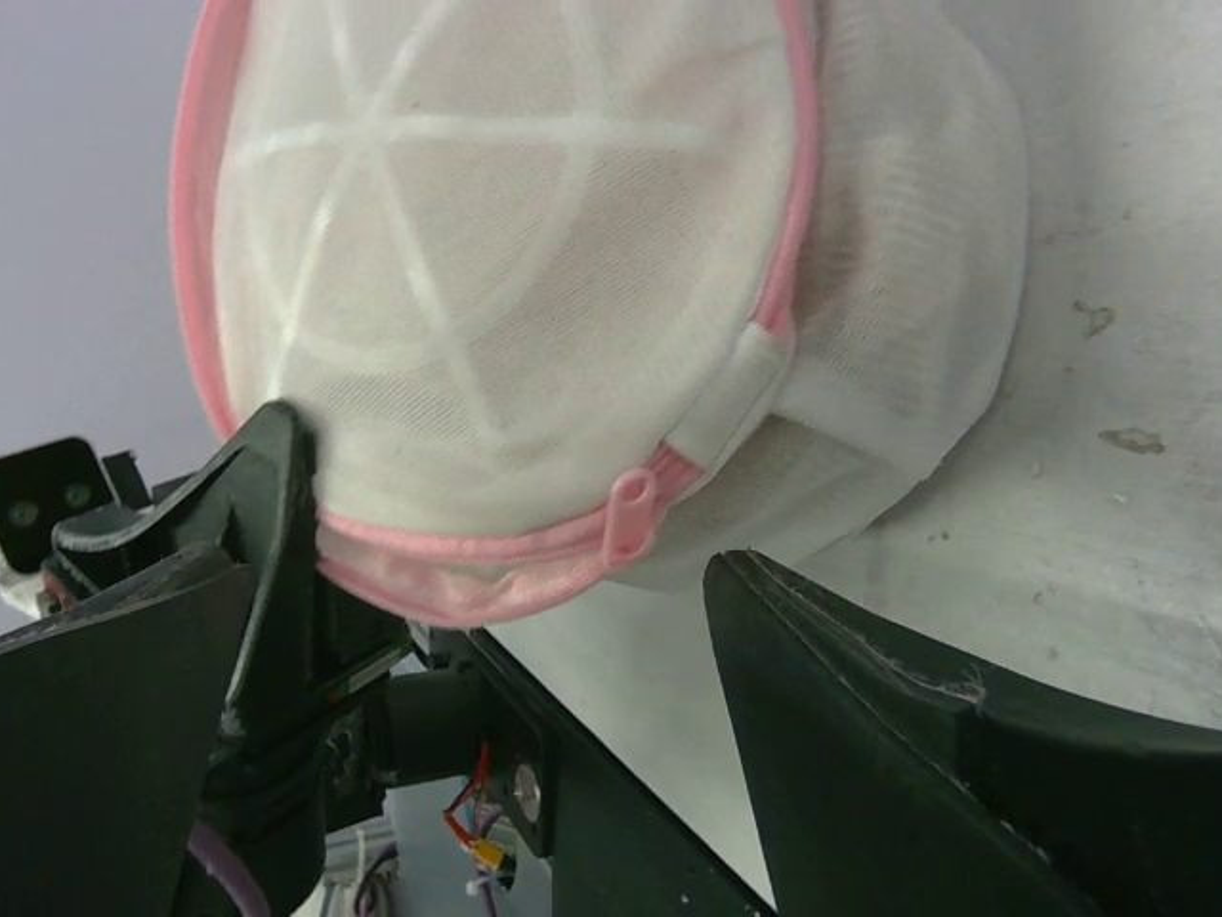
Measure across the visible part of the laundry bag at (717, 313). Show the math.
Physical span ~ 19.0 cm
Edges: (182, 313), (1014, 313)
Span in the image = 1014 - 182 = 832 px
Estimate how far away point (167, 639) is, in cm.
11.2
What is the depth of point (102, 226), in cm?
65.3
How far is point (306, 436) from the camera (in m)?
0.183
